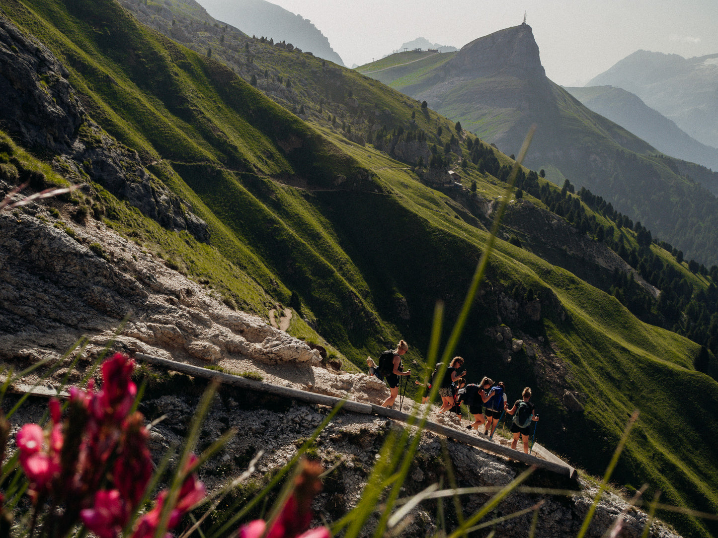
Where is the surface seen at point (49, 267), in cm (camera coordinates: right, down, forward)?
(-1031, -4, 1310)

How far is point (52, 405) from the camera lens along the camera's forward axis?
1255 mm

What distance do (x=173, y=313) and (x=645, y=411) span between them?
3265 inches

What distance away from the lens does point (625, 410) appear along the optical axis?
221 ft

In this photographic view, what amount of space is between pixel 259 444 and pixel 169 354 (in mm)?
4512

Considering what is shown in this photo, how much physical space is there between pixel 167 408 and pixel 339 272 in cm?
6163

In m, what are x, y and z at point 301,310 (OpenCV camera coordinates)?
(-8.67, 6.32, 59.06)

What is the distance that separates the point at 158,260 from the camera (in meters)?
20.5

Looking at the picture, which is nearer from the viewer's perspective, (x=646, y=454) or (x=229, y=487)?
(x=229, y=487)

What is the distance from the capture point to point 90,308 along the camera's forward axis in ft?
42.8

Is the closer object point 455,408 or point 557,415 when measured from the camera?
point 455,408

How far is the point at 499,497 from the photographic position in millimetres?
1293

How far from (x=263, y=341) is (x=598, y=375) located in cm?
7421

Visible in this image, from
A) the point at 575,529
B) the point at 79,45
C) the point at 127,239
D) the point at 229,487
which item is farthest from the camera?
the point at 79,45

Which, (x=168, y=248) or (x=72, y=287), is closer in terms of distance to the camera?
(x=72, y=287)

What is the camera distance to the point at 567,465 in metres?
12.2

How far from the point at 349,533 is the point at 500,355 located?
73.8m

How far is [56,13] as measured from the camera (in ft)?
250

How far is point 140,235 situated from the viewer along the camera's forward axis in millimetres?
32719

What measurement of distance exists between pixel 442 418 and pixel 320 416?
5.17m

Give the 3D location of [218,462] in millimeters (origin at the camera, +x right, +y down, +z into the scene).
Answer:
(-3338, 4606, 9320)

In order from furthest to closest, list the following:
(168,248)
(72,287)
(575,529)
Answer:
1. (168,248)
2. (72,287)
3. (575,529)

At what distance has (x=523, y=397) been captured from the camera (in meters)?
14.2
